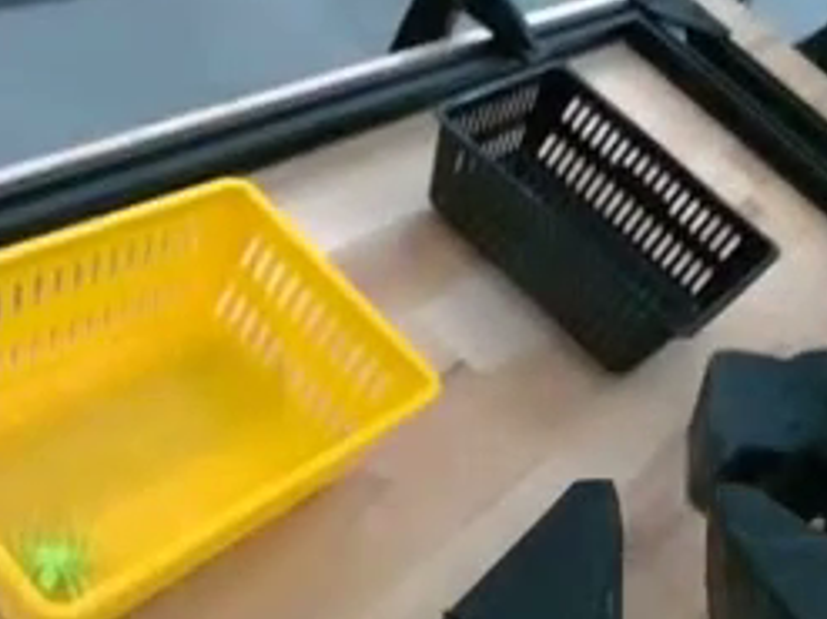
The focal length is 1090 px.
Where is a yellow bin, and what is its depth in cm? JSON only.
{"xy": [125, 379], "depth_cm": 38.3}
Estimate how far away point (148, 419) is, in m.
0.38
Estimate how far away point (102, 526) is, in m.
0.34
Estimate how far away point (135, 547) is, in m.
0.34
